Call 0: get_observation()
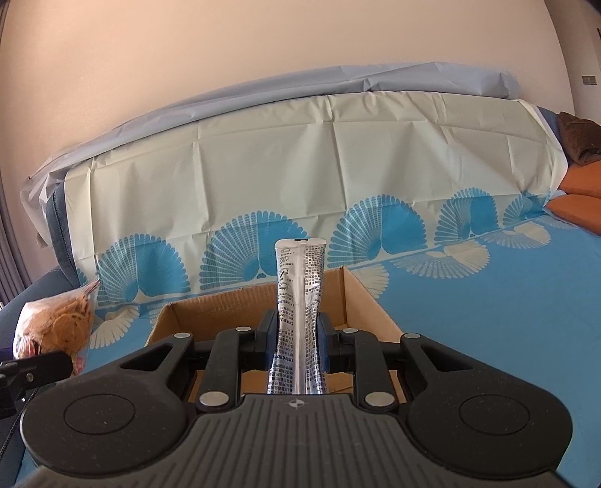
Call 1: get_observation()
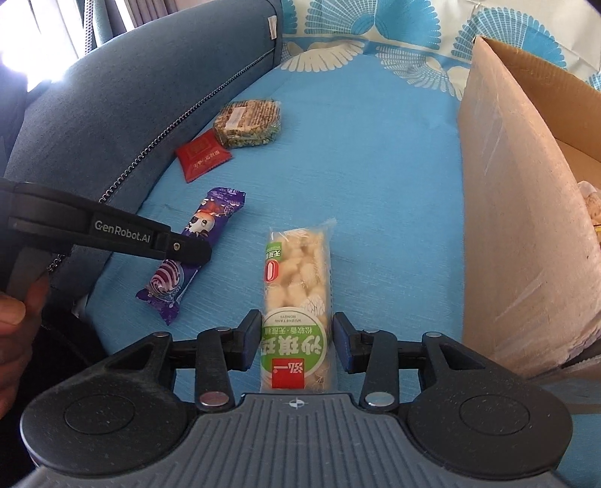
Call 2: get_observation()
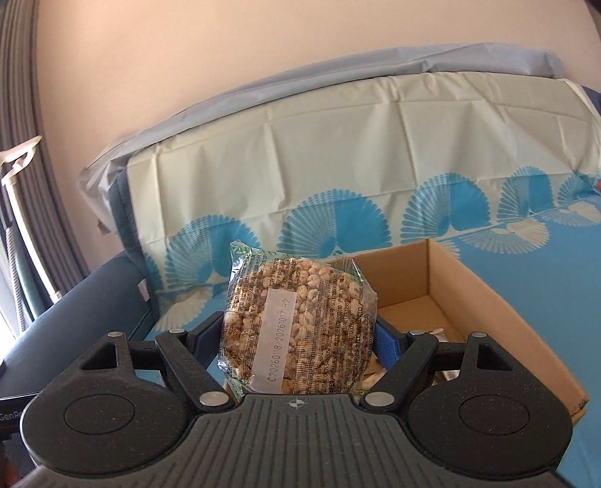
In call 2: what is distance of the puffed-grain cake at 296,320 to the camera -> roughly 107 mm
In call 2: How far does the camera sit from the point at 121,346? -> roughly 76 mm
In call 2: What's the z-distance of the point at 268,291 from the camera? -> roughly 114 mm
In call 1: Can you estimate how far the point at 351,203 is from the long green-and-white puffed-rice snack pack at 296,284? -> roughly 125 mm
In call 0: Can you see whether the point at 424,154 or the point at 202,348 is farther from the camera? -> the point at 424,154
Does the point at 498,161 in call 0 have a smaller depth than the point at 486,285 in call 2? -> no
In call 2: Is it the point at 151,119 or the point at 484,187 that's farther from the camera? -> the point at 151,119
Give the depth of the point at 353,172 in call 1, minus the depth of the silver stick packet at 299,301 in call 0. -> 130 mm
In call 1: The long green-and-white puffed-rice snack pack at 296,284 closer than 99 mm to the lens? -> no
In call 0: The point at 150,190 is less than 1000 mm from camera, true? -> yes
